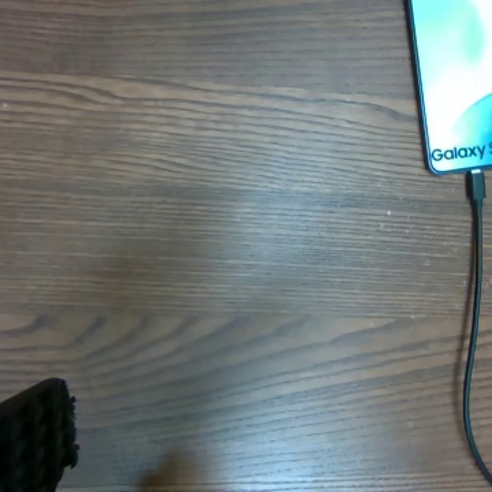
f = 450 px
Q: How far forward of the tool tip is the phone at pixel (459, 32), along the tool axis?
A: Approx. 29.0 cm
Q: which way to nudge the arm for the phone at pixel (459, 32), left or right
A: Right
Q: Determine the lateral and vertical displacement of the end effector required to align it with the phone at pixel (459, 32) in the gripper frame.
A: 12.7 cm to the right and 7.1 cm up
